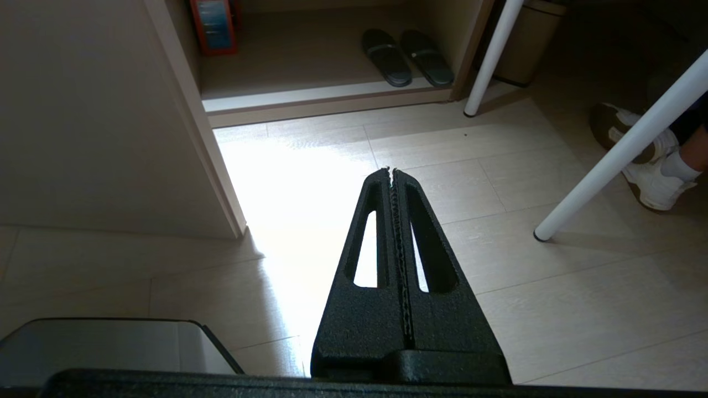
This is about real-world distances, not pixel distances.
How far off is the spot at pixel (301, 359) from the spot at pixel (115, 283)? 45.4 centimetres or so.
closest to cam between the spot at pixel (480, 263) and the spot at pixel (301, 359)? It's the spot at pixel (301, 359).
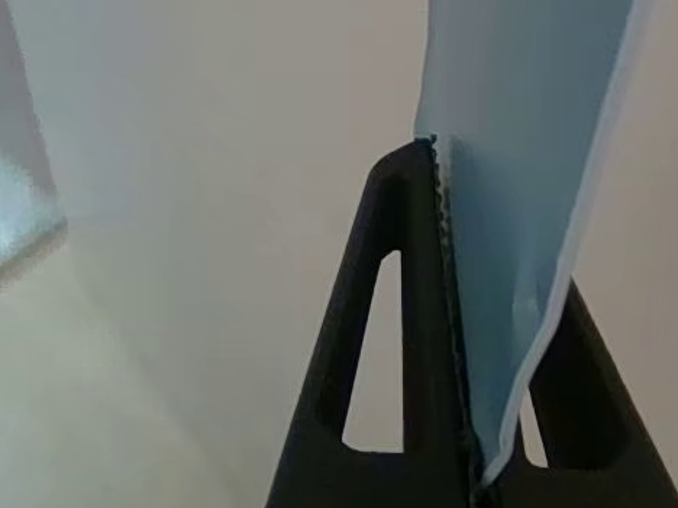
How far off is the spot at pixel (332, 146) from the spot at pixel (155, 336)? 58.2 centimetres or so.
closest to cam between the spot at pixel (113, 293) and the spot at pixel (335, 41)? It's the spot at pixel (335, 41).
